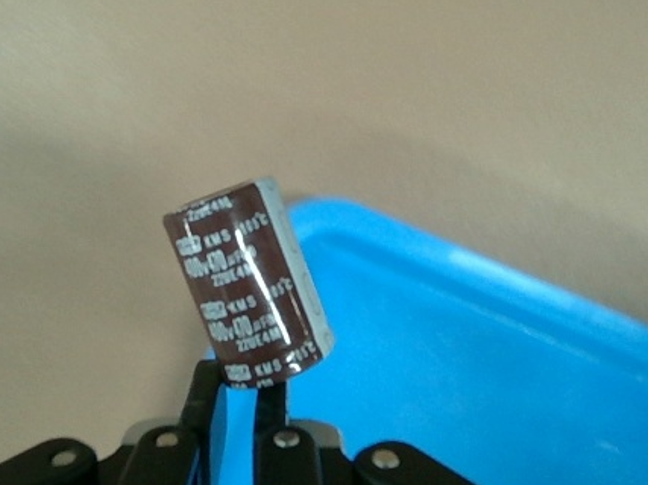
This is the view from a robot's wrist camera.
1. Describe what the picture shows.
A black gripper holds a brown capacitor with pale printing near the edge of a bright blue plastic container, above a plain beige surface.
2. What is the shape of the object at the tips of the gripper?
A cylinder
3. Estimate the camera's range to the tray at 516,400. Report lengths in centimeters.
29 centimeters
4. Give an estimate of the overall length of the capacitor at 248,279. Report lengths in centimeters.
4 centimeters
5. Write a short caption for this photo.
Gripper holding a brown capacitor
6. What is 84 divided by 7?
12
